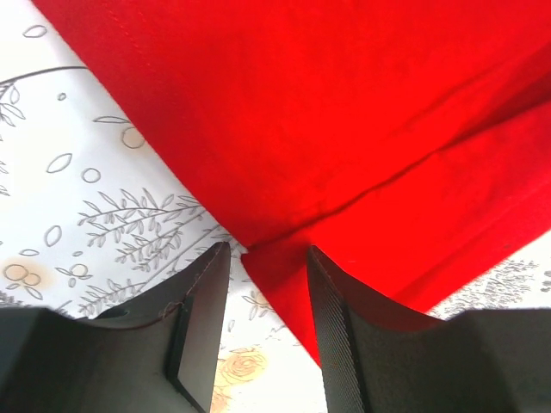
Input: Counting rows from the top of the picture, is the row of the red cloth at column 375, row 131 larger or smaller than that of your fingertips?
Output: Smaller
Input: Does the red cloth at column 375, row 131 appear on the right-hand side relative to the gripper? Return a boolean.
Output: True
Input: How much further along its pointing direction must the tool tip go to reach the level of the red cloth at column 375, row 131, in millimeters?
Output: 32 mm
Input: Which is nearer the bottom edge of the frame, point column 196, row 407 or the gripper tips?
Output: Point column 196, row 407
